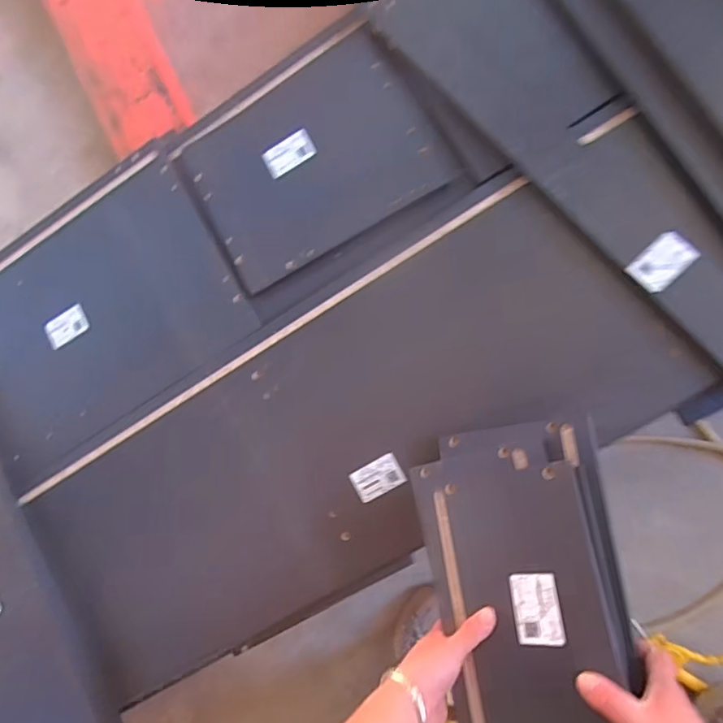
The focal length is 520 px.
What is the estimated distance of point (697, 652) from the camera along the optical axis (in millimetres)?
784

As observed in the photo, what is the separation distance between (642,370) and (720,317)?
9.8 cm

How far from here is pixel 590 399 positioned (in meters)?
0.618

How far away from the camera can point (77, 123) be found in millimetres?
988

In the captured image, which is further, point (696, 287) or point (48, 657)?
point (48, 657)

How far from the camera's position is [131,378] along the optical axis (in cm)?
74.1

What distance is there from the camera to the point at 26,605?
0.726 metres

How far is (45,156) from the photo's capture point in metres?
1.030

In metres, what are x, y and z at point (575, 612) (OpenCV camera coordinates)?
(0.194, 0.228, 0.475)

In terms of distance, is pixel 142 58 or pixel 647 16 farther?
pixel 142 58

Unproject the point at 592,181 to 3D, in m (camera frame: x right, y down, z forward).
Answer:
(0.269, -0.209, 0.609)

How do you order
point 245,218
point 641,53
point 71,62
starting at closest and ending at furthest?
point 641,53
point 245,218
point 71,62

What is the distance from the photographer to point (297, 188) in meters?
0.696

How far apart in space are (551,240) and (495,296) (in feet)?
0.305

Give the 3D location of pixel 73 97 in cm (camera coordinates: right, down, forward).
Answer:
(-53.5, -49.2, 97.3)

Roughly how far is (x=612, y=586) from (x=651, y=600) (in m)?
0.405

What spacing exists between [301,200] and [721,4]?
52.8 centimetres

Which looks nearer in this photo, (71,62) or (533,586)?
(533,586)

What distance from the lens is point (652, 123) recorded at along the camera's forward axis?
1.965 feet

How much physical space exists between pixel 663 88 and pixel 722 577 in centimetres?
70.0

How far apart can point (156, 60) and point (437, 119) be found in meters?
0.601

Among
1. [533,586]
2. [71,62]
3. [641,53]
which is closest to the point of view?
[533,586]

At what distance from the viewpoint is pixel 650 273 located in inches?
23.36
